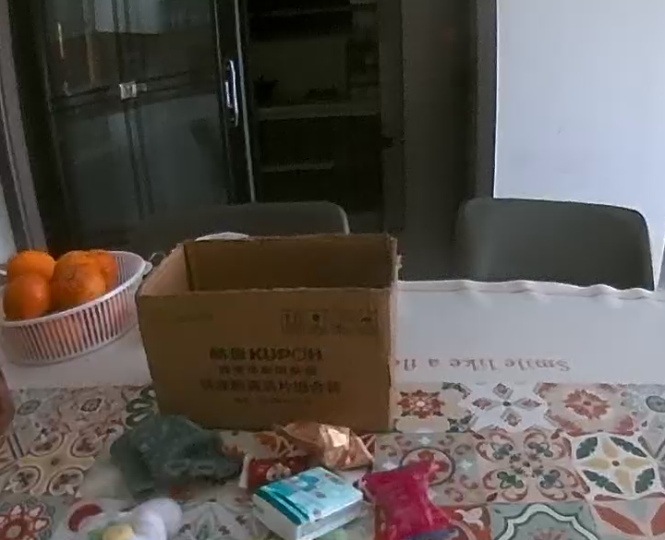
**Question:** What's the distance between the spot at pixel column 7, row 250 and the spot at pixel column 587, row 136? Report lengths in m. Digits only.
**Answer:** 1.93

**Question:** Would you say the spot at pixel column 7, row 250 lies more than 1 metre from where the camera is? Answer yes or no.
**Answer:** Yes

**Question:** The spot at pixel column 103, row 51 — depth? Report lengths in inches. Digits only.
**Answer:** 66

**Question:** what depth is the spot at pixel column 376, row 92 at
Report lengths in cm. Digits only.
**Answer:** 187

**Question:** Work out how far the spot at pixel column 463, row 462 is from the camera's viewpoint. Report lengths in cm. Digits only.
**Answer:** 48

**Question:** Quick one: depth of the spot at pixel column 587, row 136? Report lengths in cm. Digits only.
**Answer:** 157

